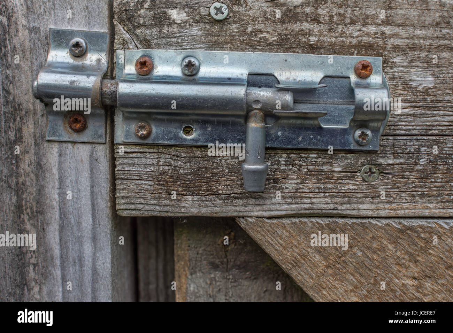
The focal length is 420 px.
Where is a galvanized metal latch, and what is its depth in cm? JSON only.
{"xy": [218, 100], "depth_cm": 17.8}
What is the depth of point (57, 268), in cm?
19.7
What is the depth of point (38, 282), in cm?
19.7
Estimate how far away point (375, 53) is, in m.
0.188
